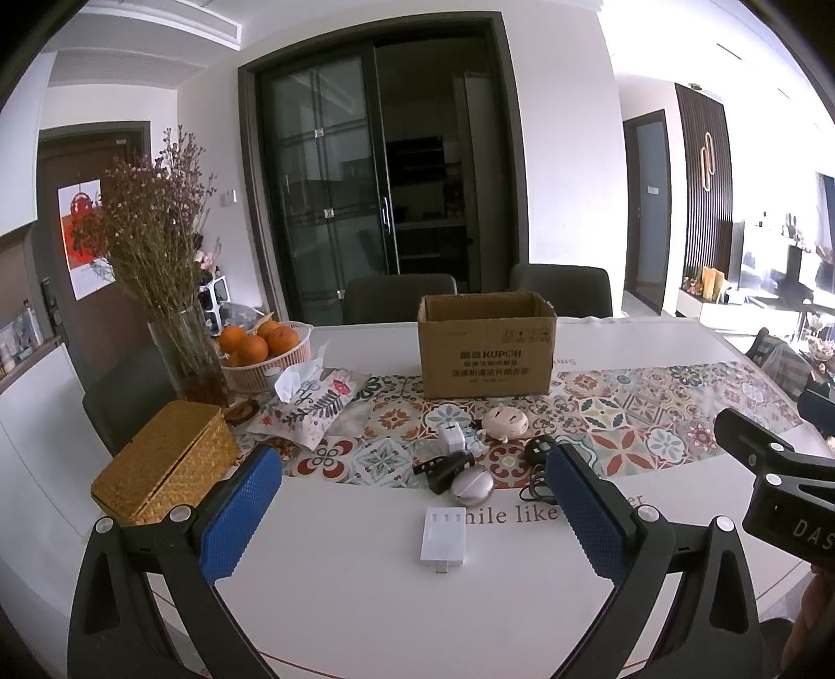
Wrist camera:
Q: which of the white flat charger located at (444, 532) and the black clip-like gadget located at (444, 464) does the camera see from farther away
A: the black clip-like gadget
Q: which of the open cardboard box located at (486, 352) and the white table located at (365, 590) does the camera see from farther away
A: the open cardboard box
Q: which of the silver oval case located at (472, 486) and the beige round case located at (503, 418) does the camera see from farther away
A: the beige round case
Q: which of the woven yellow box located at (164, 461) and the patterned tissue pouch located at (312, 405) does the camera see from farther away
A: the patterned tissue pouch
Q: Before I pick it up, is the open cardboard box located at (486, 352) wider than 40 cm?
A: no
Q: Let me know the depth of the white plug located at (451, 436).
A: about 432 mm
